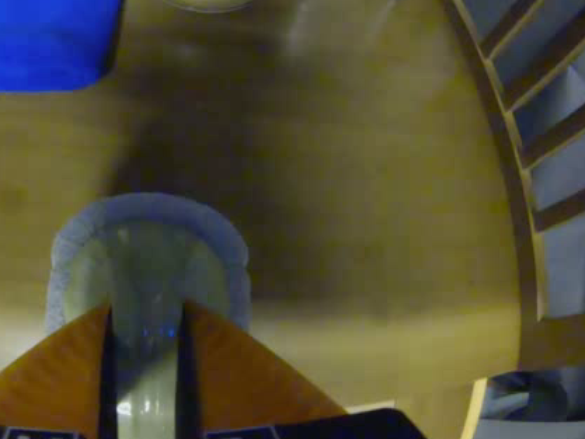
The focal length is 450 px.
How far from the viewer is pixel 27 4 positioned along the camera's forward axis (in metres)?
0.210

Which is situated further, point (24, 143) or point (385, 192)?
point (385, 192)

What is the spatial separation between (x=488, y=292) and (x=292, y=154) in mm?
161

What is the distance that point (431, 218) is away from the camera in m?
0.264

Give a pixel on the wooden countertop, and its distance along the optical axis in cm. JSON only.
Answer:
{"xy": [337, 152], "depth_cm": 25.8}

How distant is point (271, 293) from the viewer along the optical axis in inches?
8.85

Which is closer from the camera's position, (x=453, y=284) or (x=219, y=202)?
(x=219, y=202)

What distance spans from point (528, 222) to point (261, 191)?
17.9cm

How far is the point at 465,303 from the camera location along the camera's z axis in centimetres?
25.6

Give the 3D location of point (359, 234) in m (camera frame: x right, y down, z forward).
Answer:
(0.037, 0.011, 0.248)

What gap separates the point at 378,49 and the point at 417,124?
0.067 metres

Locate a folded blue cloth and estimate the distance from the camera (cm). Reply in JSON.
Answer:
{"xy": [28, 11], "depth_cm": 20.8}

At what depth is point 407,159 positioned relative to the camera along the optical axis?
0.889ft

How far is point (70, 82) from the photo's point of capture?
0.214 metres

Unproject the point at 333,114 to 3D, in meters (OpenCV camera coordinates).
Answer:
(0.026, -0.070, 0.265)

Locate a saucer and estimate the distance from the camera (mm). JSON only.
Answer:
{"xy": [205, 0], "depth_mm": 249}

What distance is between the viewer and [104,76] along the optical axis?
0.752 feet

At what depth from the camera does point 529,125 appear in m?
0.268

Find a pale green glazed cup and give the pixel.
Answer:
[148,264]

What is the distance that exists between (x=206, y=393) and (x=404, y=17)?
32.6cm
